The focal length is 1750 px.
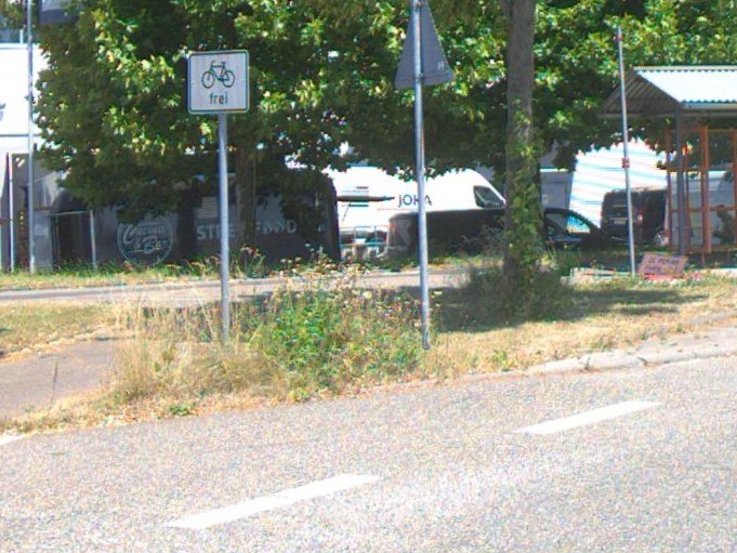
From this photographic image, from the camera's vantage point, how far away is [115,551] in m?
7.51

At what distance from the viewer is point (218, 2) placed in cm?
2455

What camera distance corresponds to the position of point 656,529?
7.52 m

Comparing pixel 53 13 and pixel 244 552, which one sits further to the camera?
pixel 53 13

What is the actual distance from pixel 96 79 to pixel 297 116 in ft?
10.1

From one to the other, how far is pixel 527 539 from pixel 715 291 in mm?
12199

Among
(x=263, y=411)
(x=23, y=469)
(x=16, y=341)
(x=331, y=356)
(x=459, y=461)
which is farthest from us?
(x=16, y=341)

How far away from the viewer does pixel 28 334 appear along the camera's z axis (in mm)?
17737

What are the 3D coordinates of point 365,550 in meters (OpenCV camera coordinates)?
(-0.01, 1.06, 7.18)

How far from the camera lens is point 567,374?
41.4 feet

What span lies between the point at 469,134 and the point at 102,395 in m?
15.6

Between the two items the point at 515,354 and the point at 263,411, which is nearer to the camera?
the point at 263,411

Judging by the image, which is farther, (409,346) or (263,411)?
(409,346)

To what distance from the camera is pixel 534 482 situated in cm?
879

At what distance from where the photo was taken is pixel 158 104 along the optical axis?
2611 cm

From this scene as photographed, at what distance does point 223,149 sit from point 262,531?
869 inches

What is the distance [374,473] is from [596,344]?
17.1 feet

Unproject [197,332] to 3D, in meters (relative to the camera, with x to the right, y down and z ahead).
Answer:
(-1.22, 0.38, 12.53)

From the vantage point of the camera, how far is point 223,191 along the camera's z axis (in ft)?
100

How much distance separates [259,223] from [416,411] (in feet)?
57.1

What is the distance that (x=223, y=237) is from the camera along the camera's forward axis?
30687 mm

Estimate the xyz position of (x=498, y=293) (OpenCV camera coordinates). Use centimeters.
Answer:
(148, 19, 1994)

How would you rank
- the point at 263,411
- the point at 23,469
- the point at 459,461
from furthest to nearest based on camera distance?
the point at 263,411 > the point at 23,469 > the point at 459,461
